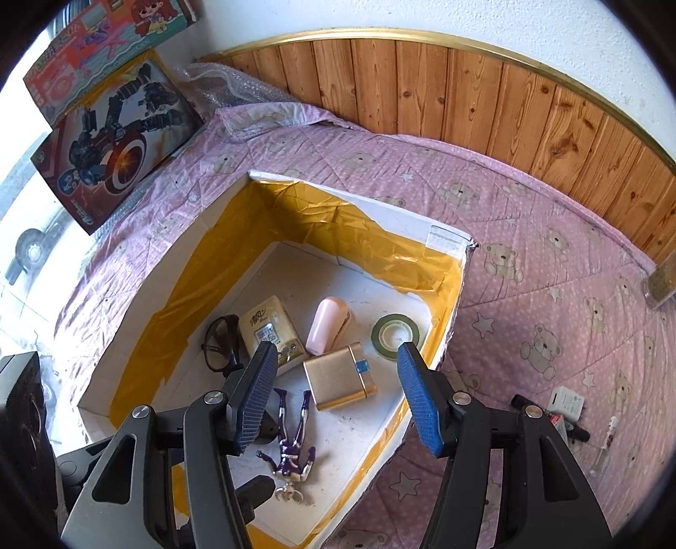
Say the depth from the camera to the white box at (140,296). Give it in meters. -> 0.185m.
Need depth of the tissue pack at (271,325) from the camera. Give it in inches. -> 10.0in.
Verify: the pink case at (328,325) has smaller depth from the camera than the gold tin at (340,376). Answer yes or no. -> No.
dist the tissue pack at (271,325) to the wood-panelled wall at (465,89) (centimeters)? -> 46.3cm.
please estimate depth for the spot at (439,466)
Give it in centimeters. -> 18.4cm.
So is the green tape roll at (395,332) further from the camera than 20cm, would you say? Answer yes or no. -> Yes.
